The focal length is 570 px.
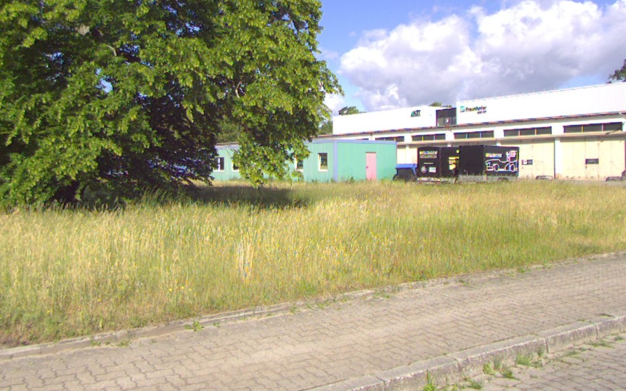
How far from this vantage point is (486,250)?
8.42m

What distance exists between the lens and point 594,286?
290 inches

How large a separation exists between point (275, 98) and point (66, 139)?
16.1 ft

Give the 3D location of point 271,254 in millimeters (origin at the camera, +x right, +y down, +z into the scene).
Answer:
(-552, 724, 7413)

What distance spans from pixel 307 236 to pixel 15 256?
3.75 meters

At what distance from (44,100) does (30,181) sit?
8.67 ft

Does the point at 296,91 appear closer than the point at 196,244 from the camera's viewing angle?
No

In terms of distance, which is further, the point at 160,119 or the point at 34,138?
the point at 160,119

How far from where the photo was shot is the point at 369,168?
4003cm

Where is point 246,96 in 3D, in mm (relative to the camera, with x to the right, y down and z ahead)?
(-1572, -2230, 13112)

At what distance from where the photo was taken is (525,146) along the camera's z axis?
59.1 meters

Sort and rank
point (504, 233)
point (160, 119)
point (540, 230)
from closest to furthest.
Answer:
point (504, 233) < point (540, 230) < point (160, 119)

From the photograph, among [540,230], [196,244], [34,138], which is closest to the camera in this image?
[196,244]

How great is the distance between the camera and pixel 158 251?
23.2ft

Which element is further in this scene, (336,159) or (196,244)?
(336,159)

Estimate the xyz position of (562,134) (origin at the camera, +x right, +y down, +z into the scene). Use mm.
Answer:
(22763, -5499, 56232)

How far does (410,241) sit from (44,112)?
956 centimetres

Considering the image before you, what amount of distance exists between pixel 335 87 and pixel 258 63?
21.8 ft

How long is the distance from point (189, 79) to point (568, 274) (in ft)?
28.3

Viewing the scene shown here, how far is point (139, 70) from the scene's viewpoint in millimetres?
12871

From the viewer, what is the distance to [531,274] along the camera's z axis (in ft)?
25.7

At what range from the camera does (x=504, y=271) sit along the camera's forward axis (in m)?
7.92

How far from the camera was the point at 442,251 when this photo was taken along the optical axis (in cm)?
816
